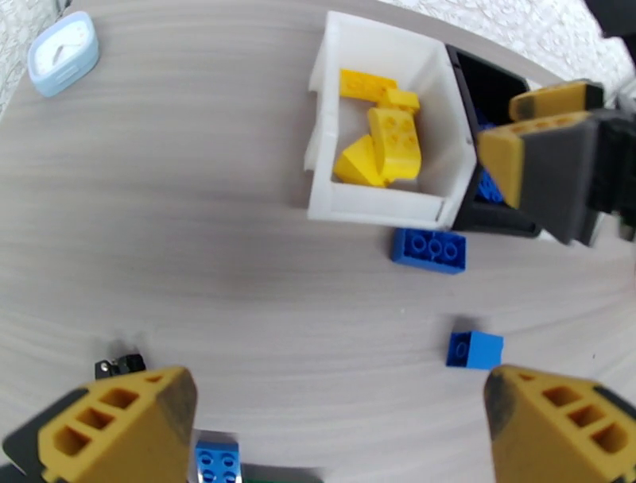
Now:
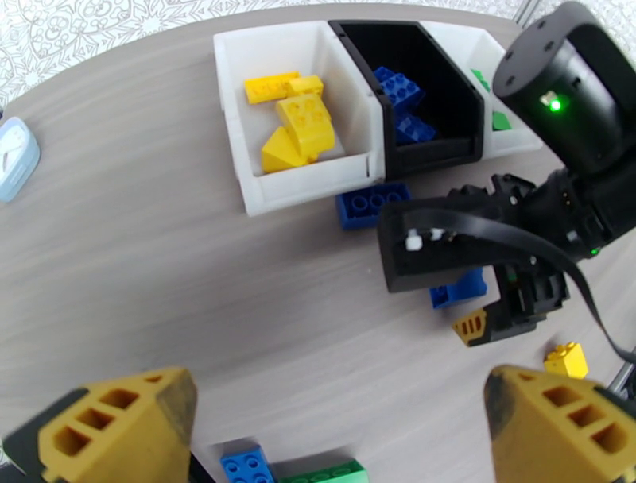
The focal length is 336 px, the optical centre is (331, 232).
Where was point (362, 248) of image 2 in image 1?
[403, 286]
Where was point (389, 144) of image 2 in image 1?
[468, 197]
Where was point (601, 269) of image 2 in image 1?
[593, 373]
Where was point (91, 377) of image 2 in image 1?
[82, 321]
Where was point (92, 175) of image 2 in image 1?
[148, 106]
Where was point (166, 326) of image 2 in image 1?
[181, 299]
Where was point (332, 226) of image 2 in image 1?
[382, 255]
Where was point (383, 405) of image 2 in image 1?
[367, 441]
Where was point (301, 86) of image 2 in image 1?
[397, 100]
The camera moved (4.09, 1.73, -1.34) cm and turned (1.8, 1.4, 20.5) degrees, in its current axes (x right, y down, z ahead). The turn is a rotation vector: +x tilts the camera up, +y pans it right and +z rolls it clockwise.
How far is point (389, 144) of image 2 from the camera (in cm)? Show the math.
In image 1: (468, 197)
Lens distortion: too large to triangulate
Depth by eye ≈ 27.2 cm
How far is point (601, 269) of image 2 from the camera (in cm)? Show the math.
In image 1: (593, 373)
Lens distortion: too large to triangulate
Depth by eye ≈ 33.3 cm
